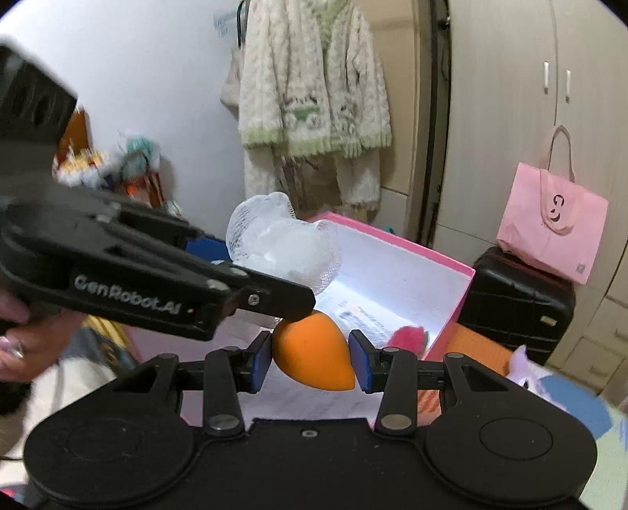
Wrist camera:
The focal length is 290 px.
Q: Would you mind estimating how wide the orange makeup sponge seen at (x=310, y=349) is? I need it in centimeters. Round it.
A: 4
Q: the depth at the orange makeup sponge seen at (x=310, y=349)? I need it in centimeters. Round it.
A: 13
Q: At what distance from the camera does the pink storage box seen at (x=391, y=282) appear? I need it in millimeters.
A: 358
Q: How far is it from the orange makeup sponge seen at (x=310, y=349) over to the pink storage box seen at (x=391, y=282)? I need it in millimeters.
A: 251
